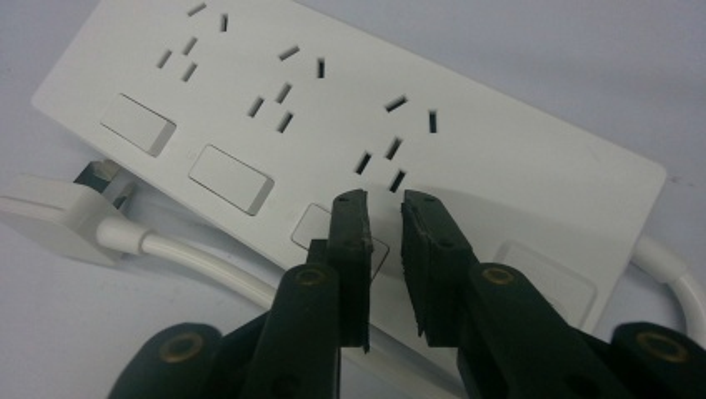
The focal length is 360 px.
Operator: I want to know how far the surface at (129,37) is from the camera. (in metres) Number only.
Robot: 0.140
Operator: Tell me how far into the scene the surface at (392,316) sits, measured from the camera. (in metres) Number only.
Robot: 0.107
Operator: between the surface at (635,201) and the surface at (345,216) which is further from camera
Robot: surface at (635,201)
